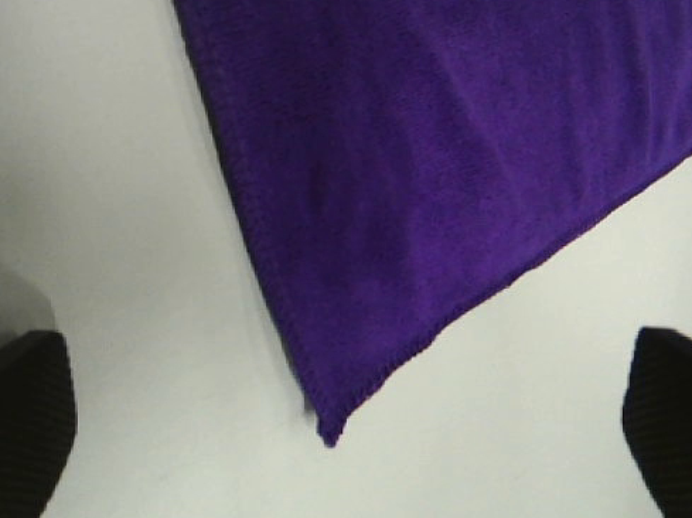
What distance separates the point at column 587, row 164 from the camera? A rough figure will do.
Around 9 inches.
For this image, determine the depth of the point at column 500, row 392. A rough figure will do.
Around 8 inches.
Who's farther from the camera here, the point at column 214, row 266 or the point at column 682, row 65?
The point at column 682, row 65.
